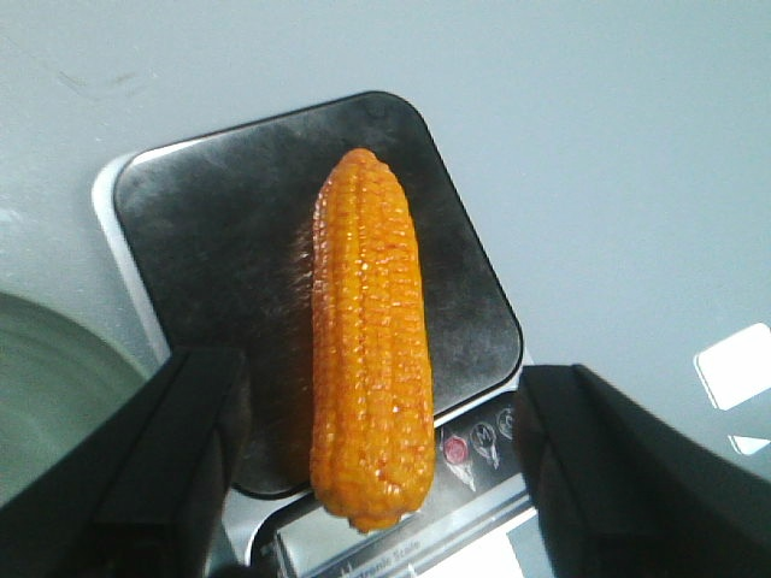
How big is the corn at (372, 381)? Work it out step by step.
Actual span ≈ 13.3 cm
Edges: (372, 152), (372, 531)
Span in the image = 531 - 152 = 379 px
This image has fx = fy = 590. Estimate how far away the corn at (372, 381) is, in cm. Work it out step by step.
Depth = focal length * actual span / span in the image = 590 * 13.3 / 379 = 20.7 cm
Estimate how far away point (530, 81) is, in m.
0.340
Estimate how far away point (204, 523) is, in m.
0.084
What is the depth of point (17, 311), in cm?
21.4
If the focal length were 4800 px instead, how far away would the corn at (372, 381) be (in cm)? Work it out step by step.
Depth = focal length * actual span / span in the image = 4800 * 13.3 / 379 = 168.4 cm
